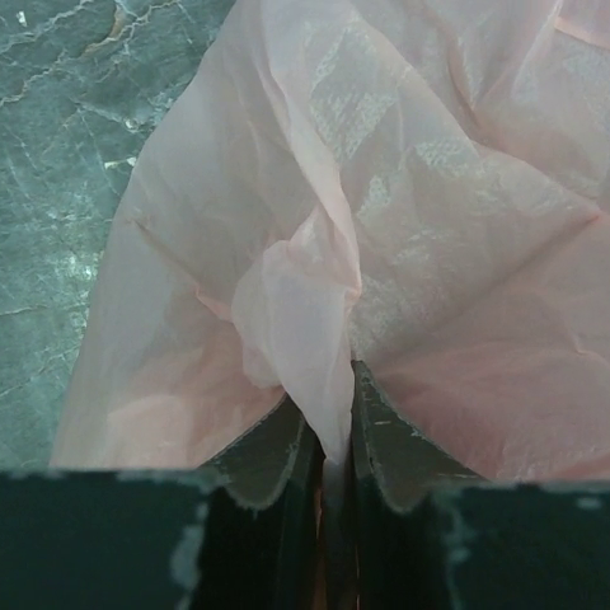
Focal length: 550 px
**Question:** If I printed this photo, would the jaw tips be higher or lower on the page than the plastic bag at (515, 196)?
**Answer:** lower

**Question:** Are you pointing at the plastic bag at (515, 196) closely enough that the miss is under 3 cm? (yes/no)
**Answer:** no

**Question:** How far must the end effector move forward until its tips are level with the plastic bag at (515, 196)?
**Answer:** 1.9 in

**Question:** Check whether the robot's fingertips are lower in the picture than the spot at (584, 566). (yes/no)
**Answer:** no

